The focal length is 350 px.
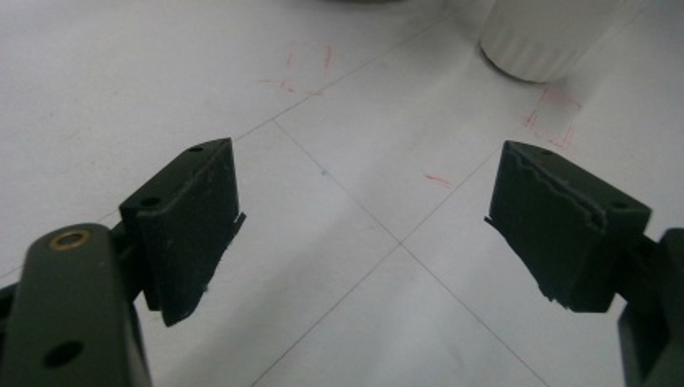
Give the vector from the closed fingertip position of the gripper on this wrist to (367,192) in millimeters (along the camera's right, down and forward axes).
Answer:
(7, 4, 61)

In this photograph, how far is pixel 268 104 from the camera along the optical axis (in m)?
0.190

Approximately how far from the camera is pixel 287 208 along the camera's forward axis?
16.0cm

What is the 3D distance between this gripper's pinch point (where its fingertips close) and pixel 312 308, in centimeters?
6.1

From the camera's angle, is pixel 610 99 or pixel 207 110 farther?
pixel 610 99

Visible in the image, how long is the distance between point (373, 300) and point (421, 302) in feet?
0.067

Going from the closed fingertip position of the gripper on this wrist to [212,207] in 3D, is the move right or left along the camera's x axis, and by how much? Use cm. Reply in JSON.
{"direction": "left", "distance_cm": 3.7}

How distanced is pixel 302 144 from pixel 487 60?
0.142 metres

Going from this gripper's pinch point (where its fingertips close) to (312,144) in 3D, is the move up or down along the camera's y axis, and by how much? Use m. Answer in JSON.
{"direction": "up", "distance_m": 0.021}

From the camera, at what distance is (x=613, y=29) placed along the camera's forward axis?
26.4 centimetres

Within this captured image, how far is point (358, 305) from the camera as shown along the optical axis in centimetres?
14.1

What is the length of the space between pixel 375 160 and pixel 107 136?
0.131 m

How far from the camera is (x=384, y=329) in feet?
0.450

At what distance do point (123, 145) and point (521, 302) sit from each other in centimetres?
19.5

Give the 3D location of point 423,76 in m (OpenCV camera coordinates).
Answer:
(0.050, -0.072, 0.215)

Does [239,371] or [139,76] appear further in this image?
[139,76]

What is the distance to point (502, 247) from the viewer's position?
16.2 centimetres

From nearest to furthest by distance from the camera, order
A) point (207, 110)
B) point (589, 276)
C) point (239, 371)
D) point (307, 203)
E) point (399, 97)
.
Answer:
point (589, 276), point (239, 371), point (307, 203), point (207, 110), point (399, 97)

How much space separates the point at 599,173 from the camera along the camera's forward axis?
7.52 inches

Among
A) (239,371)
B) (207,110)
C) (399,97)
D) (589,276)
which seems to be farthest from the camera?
(399,97)

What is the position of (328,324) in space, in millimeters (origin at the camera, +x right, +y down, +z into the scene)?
(-5, 51, 136)

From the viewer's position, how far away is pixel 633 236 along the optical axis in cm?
6.6

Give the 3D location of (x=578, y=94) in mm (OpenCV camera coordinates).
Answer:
(151, -64, 222)

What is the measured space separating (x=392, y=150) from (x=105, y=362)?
15.6 centimetres

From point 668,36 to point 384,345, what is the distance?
324 millimetres

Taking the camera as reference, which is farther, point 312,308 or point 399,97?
point 399,97

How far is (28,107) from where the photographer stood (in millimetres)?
170
